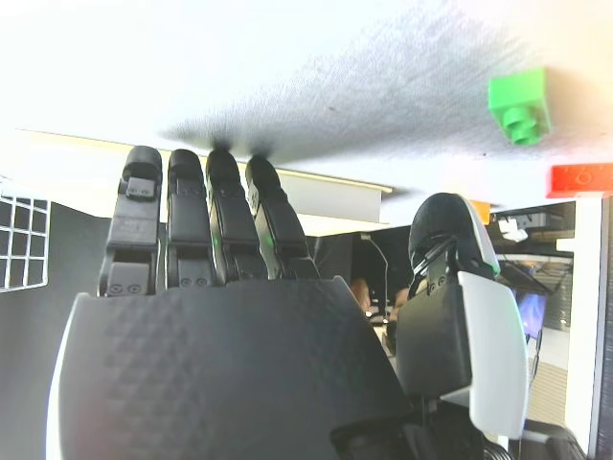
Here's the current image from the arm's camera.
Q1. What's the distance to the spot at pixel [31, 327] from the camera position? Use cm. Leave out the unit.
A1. 49.8

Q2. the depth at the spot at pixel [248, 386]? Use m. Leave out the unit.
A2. 0.064

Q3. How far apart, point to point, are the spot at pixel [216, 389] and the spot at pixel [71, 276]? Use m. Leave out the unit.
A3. 0.642

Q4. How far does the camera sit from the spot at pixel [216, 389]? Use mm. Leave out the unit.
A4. 62

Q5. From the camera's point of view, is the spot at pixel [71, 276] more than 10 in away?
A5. yes

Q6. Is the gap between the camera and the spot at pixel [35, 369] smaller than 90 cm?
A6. yes

